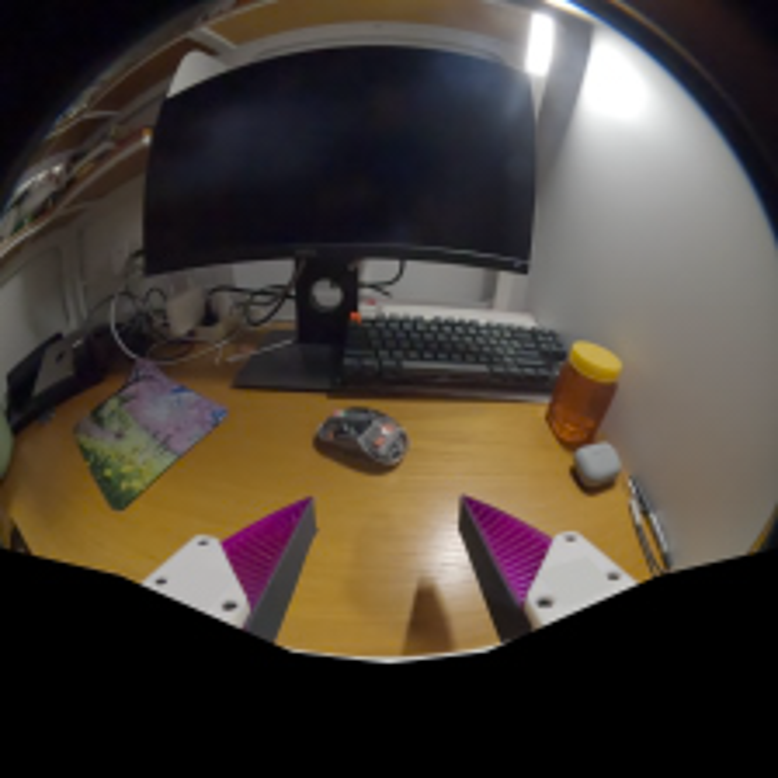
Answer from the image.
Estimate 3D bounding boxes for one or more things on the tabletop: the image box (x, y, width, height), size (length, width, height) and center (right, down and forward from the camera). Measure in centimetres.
- computer mouse: [316, 406, 94, 63], [9.1, 5.1, 3.2], [-2.7, 5.3, 32.0] cm

